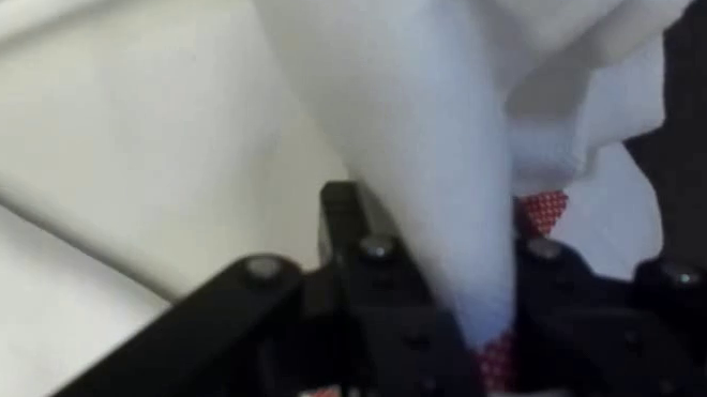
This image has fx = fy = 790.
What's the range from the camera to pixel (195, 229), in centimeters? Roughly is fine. 29 cm
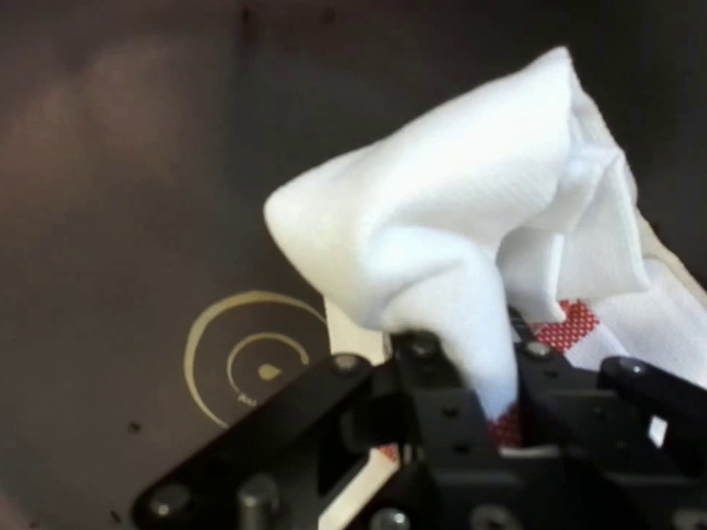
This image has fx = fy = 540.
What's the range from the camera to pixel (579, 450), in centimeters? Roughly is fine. 9 cm
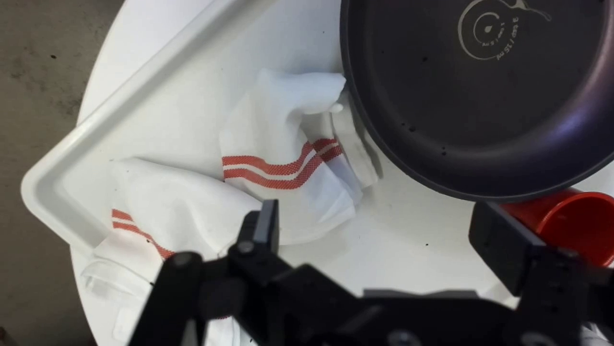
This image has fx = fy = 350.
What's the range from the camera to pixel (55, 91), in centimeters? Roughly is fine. 109 cm
